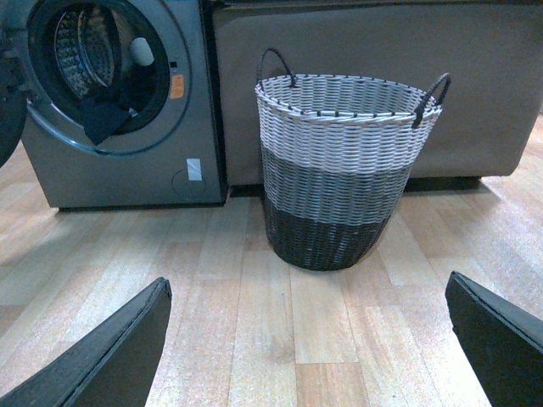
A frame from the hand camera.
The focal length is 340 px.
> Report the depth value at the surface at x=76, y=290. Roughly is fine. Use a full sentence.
Measured from the camera, the surface at x=76, y=290 is 830 millimetres away.
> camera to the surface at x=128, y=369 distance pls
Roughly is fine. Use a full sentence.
From the look of it, the surface at x=128, y=369 is 78 millimetres from the camera.
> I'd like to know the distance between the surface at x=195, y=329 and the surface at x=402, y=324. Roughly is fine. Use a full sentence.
Between the surface at x=195, y=329 and the surface at x=402, y=324, the distance is 443 millimetres.
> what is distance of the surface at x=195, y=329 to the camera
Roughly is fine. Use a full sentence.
In this image, the depth of the surface at x=195, y=329 is roughly 724 millimetres.
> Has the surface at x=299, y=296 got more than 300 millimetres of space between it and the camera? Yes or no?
yes
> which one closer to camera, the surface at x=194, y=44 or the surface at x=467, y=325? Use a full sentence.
Of the surface at x=194, y=44 and the surface at x=467, y=325, nearest the camera position is the surface at x=467, y=325.
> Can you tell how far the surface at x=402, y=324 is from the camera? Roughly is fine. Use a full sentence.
The estimated depth of the surface at x=402, y=324 from the camera is 718 millimetres.
